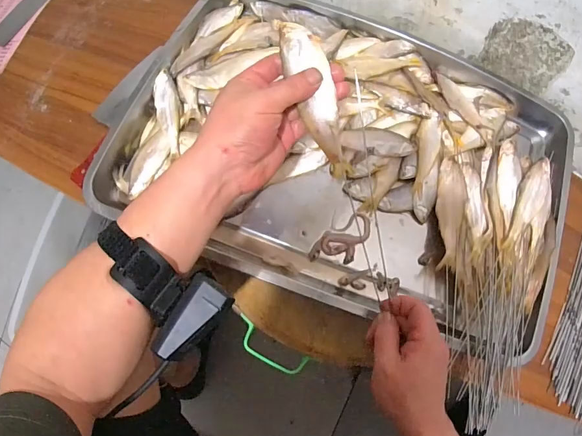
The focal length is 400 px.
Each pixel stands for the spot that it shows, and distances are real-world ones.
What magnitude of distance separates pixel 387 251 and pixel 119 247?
1.045ft

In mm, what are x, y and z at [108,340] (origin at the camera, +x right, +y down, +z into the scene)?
(-136, 84, 259)

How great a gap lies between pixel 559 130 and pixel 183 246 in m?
0.546

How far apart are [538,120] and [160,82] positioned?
22.19 inches

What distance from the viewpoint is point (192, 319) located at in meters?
0.280

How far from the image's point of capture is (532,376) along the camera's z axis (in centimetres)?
49.3

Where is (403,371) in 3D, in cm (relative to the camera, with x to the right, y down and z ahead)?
(9.5, 13.2, 31.5)

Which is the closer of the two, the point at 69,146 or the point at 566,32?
the point at 566,32

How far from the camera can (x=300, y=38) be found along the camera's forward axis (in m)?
0.315

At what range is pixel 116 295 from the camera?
0.261 metres

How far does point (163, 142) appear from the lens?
1.613ft

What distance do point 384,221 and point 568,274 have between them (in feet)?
1.190

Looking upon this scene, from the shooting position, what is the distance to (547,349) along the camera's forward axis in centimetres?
50.6

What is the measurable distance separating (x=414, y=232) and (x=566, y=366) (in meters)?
0.351

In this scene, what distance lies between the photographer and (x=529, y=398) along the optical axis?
483 mm

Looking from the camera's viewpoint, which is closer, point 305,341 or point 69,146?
point 305,341

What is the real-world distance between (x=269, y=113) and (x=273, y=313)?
244mm

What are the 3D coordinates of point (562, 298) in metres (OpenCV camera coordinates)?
(0.442, 0.124, 0.535)

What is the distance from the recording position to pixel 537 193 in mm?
412

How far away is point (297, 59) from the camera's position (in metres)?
0.316
